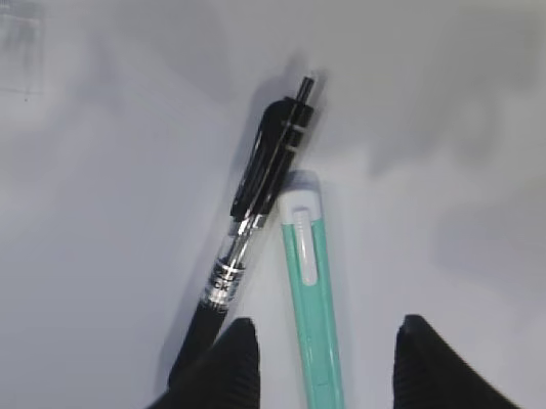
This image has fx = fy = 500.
### If the gripper were to line up with the black pen at 285,120, would it shift left or right?
left

### tool tip to the mint-green pen at 299,201, in tool frame
Answer in m. A rough figure will do. Number only. Count right and down and forward as positive.
(-0.01, -0.01, 0.07)

### would 0.04 m of forward travel leave the gripper short of the black pen at 285,120
Yes or no?
Yes

### The black pen at 285,120 relative to the end effector axis, up/down, as seen from the wrist camera? Answer in m. A rough figure will do. Number only. Use signs: + is down.
-0.03

